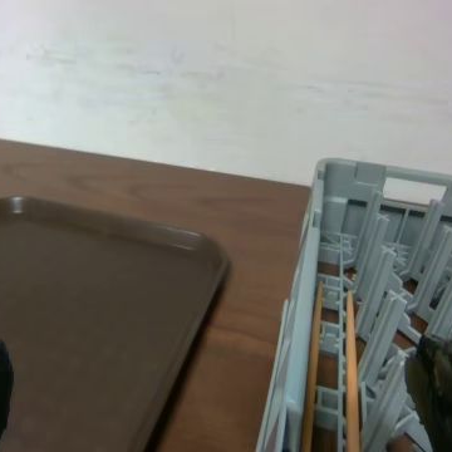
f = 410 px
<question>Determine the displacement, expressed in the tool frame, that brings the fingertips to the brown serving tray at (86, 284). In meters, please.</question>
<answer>left: 0.111; down: 0.137; forward: 0.248</answer>
